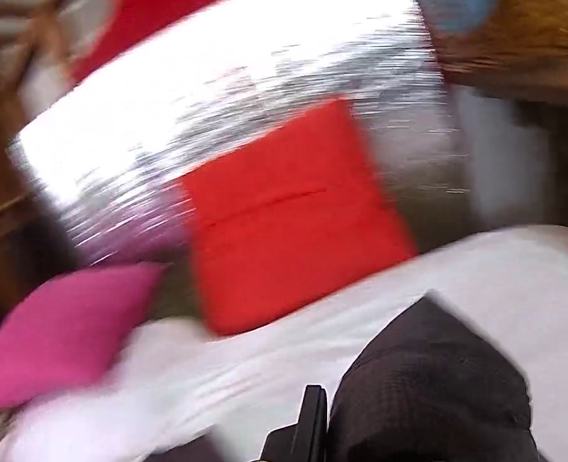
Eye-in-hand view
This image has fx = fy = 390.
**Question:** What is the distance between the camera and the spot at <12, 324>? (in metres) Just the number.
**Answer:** 0.571

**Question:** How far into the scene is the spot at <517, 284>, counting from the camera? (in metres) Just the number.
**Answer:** 0.425

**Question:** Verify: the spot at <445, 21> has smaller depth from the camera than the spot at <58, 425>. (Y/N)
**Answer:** Y

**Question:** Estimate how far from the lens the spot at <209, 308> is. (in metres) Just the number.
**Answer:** 0.659

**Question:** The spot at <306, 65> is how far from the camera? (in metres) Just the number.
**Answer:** 0.690

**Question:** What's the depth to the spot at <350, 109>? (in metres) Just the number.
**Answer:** 0.711

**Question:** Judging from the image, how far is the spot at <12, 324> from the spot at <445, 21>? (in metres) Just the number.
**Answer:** 0.794

